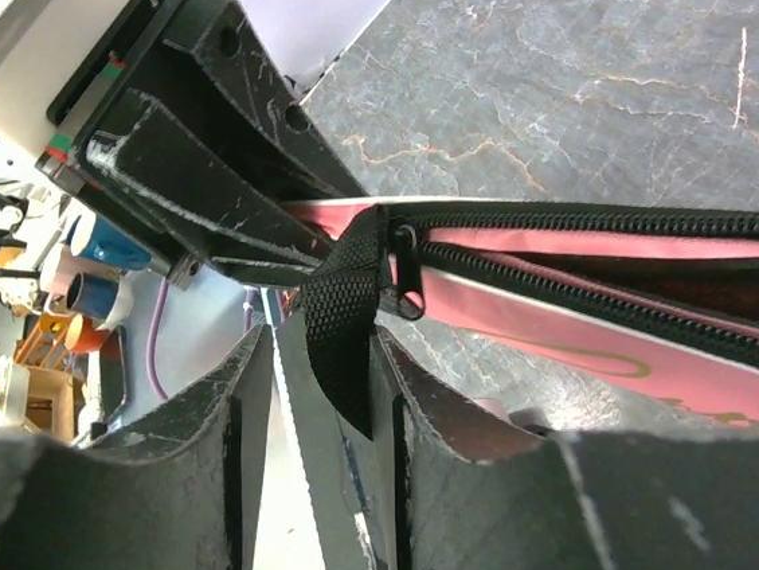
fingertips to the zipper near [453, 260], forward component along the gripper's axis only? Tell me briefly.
1.1 centimetres more.

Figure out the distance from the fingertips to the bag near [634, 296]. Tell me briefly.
Something like 7.9 centimetres.

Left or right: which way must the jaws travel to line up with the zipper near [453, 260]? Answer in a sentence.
Pretty sure it's right.

